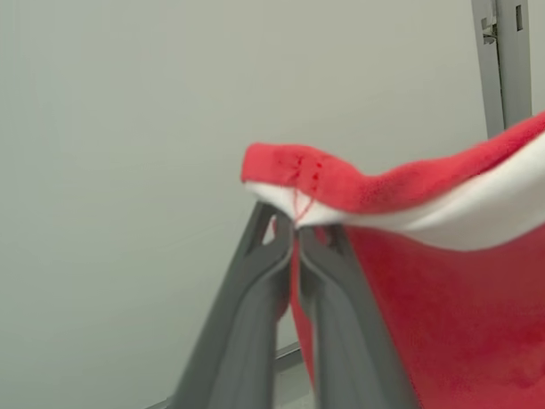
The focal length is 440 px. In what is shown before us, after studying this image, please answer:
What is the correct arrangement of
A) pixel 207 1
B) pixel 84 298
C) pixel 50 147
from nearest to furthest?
pixel 207 1 → pixel 50 147 → pixel 84 298

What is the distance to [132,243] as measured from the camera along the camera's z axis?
0.623 meters

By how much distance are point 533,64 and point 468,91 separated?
10.0cm

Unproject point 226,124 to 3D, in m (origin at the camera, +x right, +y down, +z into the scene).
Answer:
(-0.059, -0.103, 0.556)

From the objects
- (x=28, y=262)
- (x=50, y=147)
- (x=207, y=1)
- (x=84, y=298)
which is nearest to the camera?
(x=207, y=1)

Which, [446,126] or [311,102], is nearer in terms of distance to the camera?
[311,102]

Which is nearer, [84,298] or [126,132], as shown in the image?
[126,132]

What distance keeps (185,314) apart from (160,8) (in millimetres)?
465

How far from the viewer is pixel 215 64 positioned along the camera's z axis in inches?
20.16

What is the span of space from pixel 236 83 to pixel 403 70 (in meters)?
0.223

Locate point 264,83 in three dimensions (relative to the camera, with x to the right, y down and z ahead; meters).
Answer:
(-0.011, -0.151, 0.536)

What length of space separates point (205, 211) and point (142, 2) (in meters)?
0.284

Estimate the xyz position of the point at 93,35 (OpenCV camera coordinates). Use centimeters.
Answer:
(-19.7, -18.7, 46.8)

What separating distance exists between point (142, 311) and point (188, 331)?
86 millimetres

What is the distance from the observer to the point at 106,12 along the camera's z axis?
458 millimetres

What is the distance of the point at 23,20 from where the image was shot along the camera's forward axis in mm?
446

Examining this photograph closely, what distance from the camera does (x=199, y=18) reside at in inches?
18.90

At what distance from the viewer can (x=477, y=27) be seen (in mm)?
552

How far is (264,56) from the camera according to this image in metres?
0.518

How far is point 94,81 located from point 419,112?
1.401 ft

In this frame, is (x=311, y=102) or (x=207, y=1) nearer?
(x=207, y=1)

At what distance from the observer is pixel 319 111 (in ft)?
1.876

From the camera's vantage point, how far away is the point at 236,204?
62.4 cm
